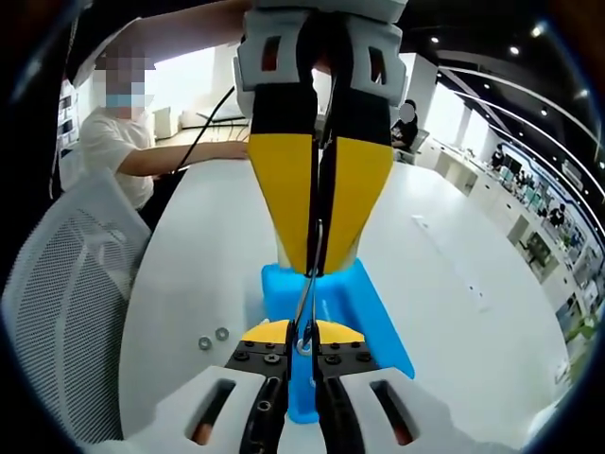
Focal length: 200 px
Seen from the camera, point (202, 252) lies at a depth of 27.5 cm.
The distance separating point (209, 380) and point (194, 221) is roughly 33.0 cm.
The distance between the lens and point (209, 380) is 4.6 cm.
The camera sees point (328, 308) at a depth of 23.6 cm.
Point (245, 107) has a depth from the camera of 6.2 cm.
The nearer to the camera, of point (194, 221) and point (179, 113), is point (194, 221).
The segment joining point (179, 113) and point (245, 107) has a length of 470.7 cm.
